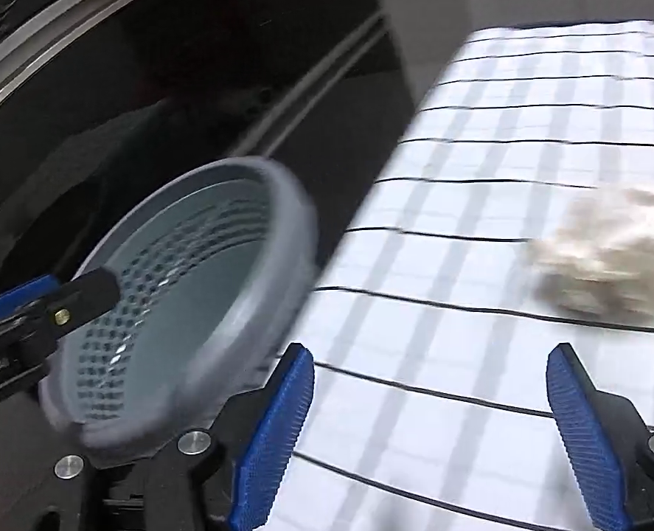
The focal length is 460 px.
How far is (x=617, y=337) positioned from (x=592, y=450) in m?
0.120

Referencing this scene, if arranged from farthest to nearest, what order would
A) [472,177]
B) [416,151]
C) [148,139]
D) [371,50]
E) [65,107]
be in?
[371,50]
[148,139]
[65,107]
[416,151]
[472,177]

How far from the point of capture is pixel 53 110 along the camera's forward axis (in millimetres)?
383

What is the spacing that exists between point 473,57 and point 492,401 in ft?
1.138

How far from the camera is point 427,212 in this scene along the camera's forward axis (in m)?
0.271

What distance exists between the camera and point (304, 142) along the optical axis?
704mm

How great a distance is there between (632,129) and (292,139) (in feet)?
1.699

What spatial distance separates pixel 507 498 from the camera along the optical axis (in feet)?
0.482

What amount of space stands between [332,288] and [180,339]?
276 mm

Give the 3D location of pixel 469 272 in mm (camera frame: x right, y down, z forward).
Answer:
(73, 4, 227)

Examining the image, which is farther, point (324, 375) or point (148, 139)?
point (148, 139)

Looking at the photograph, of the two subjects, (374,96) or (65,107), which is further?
(374,96)

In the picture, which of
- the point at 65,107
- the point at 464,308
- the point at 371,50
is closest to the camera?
the point at 464,308

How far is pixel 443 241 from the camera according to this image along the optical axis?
0.818 ft

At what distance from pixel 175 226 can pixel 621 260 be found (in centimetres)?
39.5

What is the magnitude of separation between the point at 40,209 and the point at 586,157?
48.1 cm

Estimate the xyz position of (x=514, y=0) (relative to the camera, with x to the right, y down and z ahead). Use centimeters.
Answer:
(51.3, -78.7, 108.4)

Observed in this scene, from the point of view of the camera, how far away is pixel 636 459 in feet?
0.203

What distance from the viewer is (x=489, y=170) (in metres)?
0.273

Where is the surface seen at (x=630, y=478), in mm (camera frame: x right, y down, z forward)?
(50, 38, 59)

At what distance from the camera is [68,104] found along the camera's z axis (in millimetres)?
396

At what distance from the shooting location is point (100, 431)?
23.5cm

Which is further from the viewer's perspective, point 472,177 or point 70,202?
point 70,202
